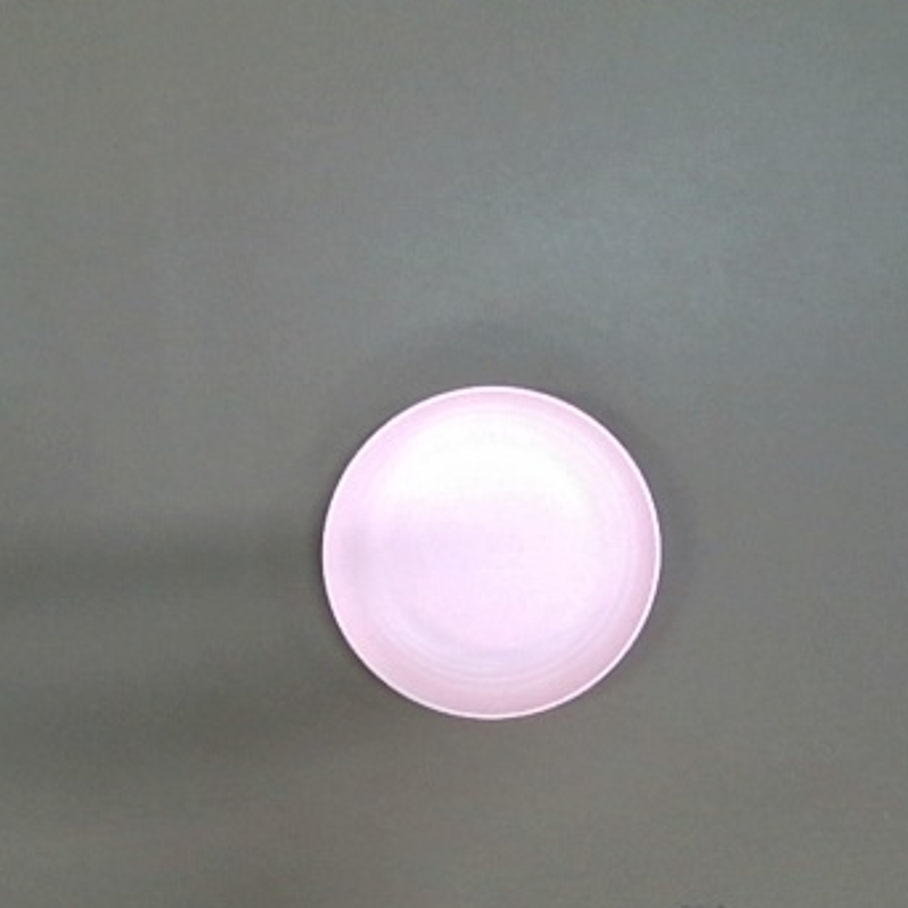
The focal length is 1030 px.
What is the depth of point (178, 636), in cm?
63.1
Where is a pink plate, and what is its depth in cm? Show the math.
Location: (491, 554)
Edges: (321, 553), (660, 553)
Size in the image = 660 - 321 = 339 px
Actual size ~ 19.7 cm
Depth = focal length * actual size / size in the image = 1030 * 19.7 / 339 = 59.9 cm
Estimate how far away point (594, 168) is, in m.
0.579
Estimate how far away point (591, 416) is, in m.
0.604
